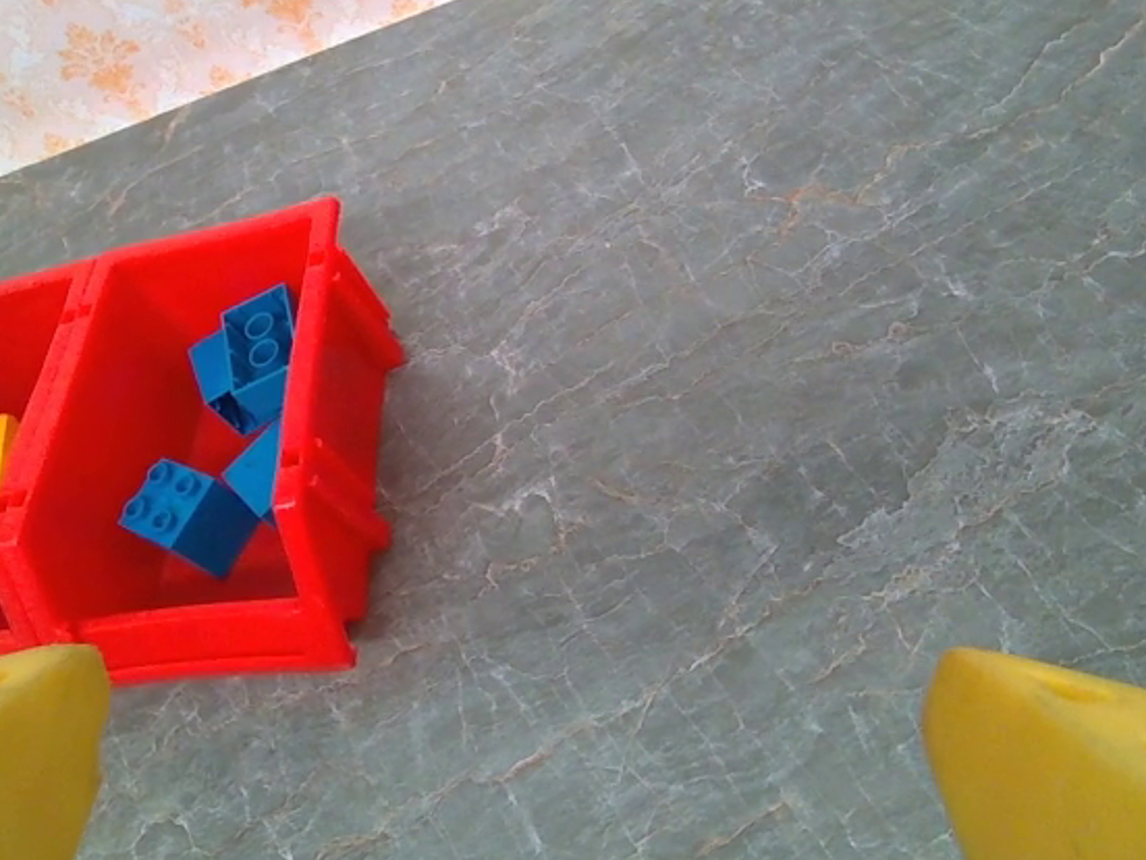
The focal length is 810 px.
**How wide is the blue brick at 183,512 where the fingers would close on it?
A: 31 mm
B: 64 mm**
A

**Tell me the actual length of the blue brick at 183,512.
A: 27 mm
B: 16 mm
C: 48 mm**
C

